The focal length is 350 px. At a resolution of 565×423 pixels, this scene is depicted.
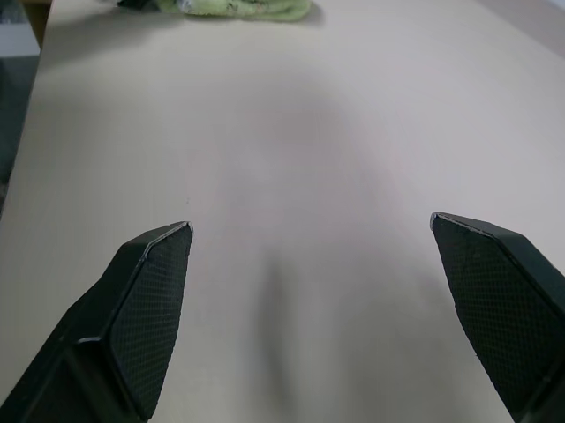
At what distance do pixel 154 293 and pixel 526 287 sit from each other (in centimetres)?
7.2

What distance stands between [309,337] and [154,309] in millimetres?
92

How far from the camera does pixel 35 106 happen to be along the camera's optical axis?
247 mm

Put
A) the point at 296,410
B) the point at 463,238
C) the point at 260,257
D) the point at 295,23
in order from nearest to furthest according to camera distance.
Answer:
1. the point at 463,238
2. the point at 296,410
3. the point at 260,257
4. the point at 295,23

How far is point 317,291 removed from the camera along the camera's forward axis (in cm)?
16.1

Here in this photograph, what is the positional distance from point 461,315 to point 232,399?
0.09m

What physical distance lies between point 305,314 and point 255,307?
0.02 m

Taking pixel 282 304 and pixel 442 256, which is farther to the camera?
pixel 282 304

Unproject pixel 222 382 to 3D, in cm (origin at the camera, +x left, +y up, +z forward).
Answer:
(2.2, -6.6, 13.4)

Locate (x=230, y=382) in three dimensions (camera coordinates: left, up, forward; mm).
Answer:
(18, -67, 134)

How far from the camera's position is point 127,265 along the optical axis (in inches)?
2.67

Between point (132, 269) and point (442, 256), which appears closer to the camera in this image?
point (132, 269)

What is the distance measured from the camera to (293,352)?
144 mm

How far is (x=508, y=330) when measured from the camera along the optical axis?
68 mm

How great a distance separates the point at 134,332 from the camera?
6.4 centimetres

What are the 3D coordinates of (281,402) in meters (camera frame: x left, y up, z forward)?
(-0.001, -0.073, 0.132)

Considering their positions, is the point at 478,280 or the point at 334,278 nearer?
the point at 478,280

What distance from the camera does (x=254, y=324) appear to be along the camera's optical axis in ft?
0.49

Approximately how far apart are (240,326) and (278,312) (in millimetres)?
18

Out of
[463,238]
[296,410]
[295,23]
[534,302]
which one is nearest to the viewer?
[534,302]

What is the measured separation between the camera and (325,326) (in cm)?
15.1

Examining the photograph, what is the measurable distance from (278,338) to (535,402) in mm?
99

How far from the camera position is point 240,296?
0.16 m
